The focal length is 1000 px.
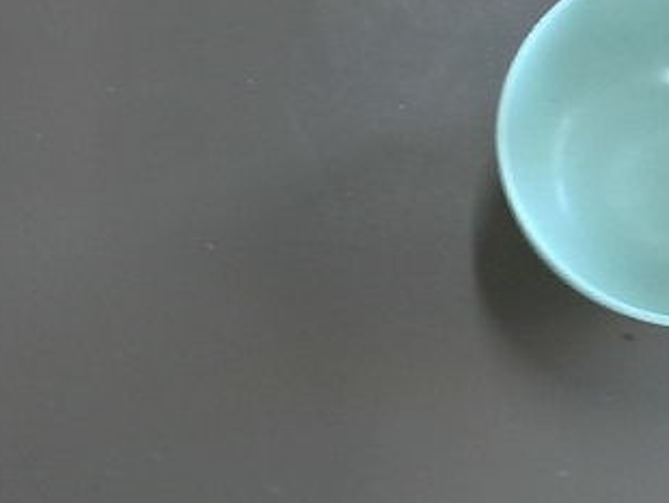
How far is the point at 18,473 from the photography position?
39.1 cm

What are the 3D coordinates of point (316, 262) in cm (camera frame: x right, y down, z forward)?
(-0.7, 0.4, 39.9)

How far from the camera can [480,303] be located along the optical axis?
391mm

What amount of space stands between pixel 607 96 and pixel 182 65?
0.175 m

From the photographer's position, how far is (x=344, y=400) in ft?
1.270

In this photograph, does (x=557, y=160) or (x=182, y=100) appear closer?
(x=557, y=160)

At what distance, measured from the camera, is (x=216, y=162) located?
41.1 centimetres

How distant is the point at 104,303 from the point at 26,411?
0.051 metres

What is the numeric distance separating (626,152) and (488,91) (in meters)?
0.061

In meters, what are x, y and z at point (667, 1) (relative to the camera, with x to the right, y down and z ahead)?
(0.123, -0.093, 0.365)

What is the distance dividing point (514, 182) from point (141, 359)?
0.163 meters

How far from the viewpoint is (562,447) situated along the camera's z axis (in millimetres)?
377

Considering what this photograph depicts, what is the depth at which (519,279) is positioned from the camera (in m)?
0.392

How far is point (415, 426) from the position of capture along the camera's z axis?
1.257 feet

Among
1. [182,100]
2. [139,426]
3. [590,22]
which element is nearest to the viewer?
[590,22]

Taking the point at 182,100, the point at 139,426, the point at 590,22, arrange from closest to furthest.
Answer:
the point at 590,22 → the point at 139,426 → the point at 182,100

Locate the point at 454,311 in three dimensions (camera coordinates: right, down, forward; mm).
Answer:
(47, 24, 391)

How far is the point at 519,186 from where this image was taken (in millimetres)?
350

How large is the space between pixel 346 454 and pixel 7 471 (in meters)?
0.132

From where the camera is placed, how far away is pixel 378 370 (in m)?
0.389

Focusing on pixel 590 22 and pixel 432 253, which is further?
pixel 432 253

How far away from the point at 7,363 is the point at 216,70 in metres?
0.146

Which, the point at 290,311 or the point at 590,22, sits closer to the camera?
the point at 590,22
